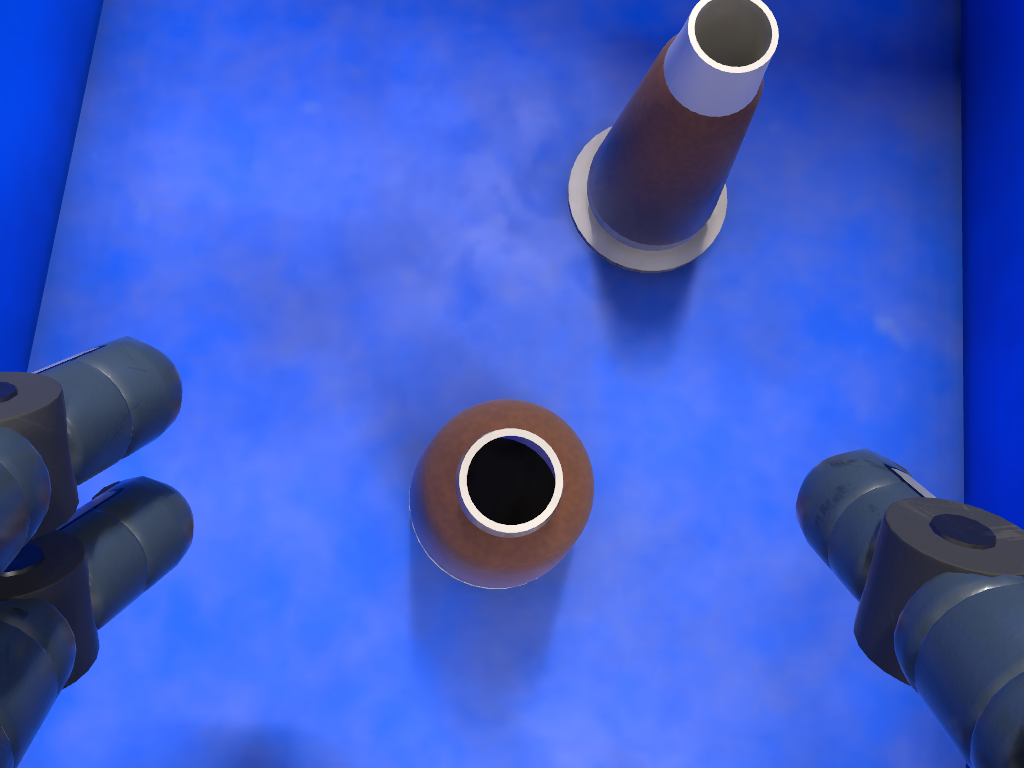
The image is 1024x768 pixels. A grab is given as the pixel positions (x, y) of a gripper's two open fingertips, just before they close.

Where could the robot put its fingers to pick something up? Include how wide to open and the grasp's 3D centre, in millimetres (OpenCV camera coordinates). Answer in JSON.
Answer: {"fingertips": [[411, 417], [597, 564]], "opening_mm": 69, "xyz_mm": [-2, 31, 244]}

